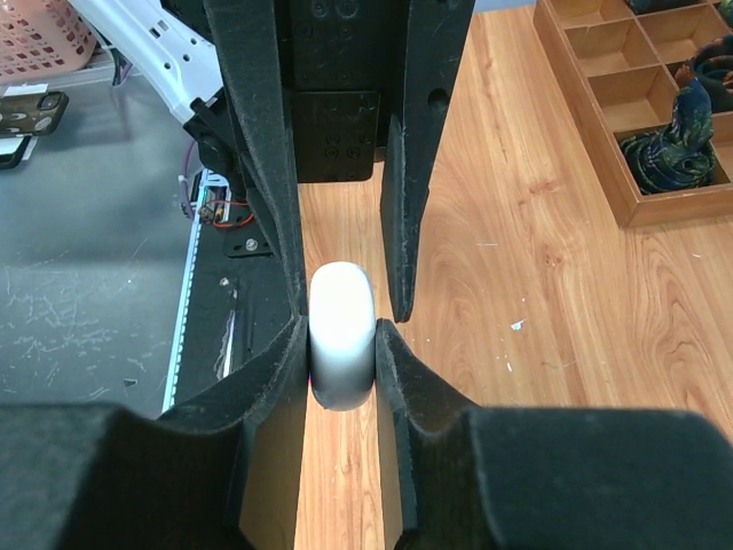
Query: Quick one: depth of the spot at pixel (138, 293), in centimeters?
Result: About 50.8 cm from the camera.
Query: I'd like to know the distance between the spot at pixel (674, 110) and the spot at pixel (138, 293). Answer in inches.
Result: Best guess: 23.1 in.
